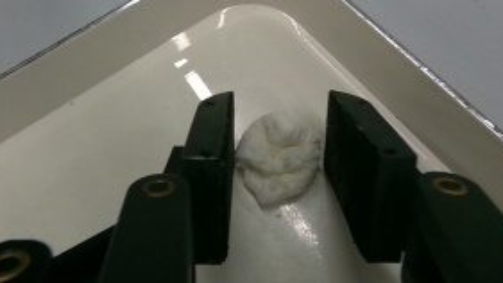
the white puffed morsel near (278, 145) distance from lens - 105 mm
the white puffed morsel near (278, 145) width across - 23 mm
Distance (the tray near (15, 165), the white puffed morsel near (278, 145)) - 81 mm
